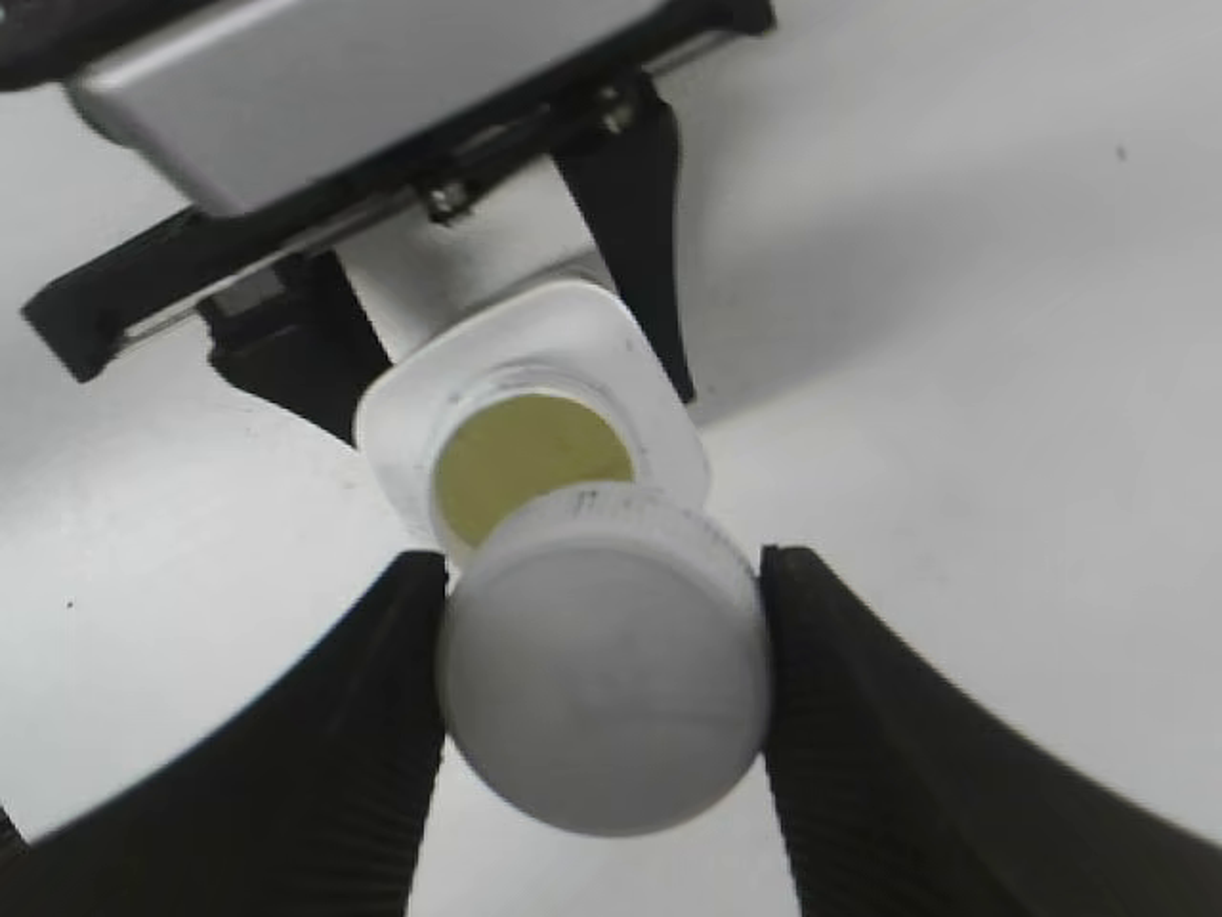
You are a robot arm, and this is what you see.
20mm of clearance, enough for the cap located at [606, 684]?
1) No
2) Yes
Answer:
1
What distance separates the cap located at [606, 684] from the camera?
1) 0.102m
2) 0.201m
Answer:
1
